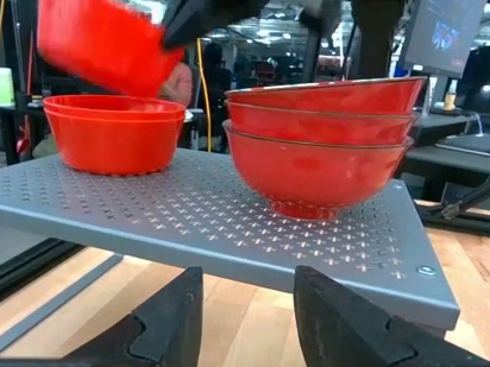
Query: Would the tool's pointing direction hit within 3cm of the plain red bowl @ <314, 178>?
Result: no
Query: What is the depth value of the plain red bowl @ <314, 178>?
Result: 21.8cm
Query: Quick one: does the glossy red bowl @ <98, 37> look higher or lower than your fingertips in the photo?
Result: higher
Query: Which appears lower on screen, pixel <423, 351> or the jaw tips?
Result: pixel <423, 351>
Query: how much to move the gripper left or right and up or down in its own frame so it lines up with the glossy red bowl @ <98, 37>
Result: left: 10.1cm, up: 8.4cm
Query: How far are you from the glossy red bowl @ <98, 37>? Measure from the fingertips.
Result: 25.9cm
